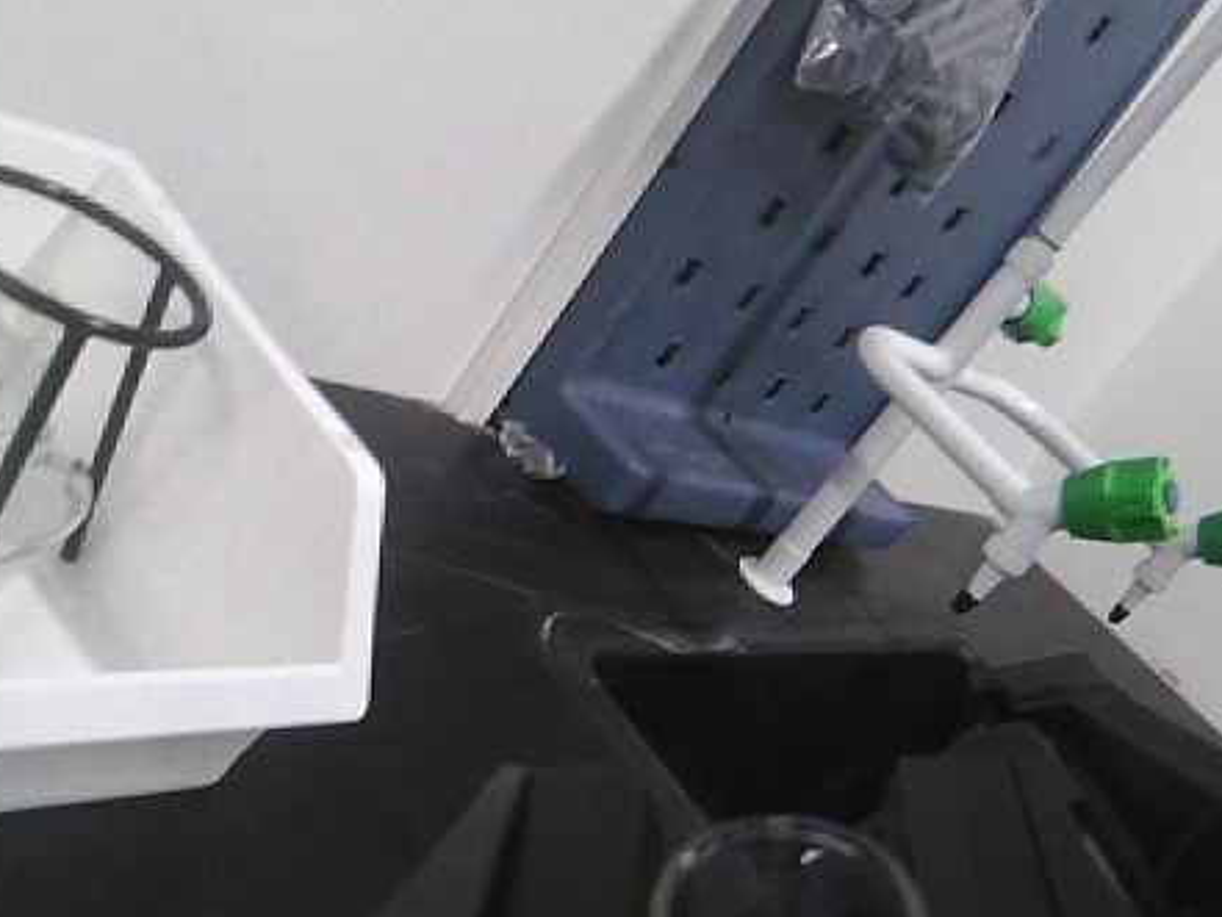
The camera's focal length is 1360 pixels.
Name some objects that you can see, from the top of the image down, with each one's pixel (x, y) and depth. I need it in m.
1. green valve handle: [1040, 322], 0.844 m
2. white pipe: [901, 364], 0.726 m
3. green valve handle: [1115, 500], 0.640 m

